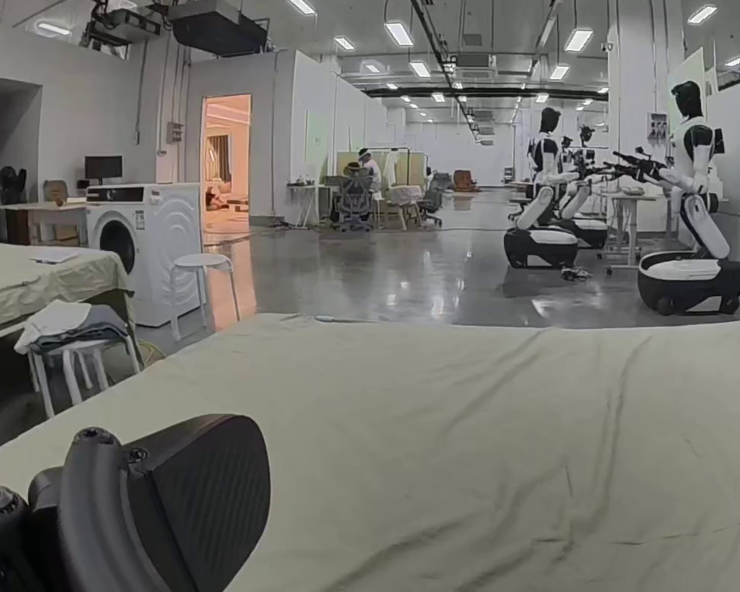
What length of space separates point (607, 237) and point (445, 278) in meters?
2.341

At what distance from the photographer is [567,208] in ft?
16.077

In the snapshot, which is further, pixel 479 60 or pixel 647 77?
pixel 479 60

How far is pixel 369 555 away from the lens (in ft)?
1.457

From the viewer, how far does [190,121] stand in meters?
7.571

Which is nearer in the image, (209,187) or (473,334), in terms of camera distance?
(473,334)

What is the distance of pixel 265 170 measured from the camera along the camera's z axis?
7506 millimetres

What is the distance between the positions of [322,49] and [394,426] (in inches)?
359.89

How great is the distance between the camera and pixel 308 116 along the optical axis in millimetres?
7553

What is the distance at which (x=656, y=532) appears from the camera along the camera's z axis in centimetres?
38.3

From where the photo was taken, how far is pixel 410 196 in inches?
284.87

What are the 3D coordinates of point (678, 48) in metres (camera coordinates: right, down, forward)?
(4.383, -3.622, 4.395)

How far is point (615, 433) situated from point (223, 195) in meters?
8.577

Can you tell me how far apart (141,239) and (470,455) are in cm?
244.6

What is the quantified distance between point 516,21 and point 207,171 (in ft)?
22.985

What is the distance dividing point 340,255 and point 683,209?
3.995 meters

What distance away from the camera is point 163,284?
2601 millimetres

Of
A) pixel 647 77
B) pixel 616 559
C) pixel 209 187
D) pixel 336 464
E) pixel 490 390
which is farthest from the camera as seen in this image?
pixel 209 187

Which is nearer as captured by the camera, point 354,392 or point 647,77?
point 354,392

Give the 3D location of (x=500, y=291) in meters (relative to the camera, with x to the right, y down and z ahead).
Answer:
(1.077, -0.022, 3.486)

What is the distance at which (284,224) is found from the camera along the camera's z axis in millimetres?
7659

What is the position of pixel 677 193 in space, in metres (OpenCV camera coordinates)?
(1.969, -0.624, 2.226)

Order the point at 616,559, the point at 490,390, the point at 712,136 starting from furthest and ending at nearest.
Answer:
the point at 712,136
the point at 490,390
the point at 616,559
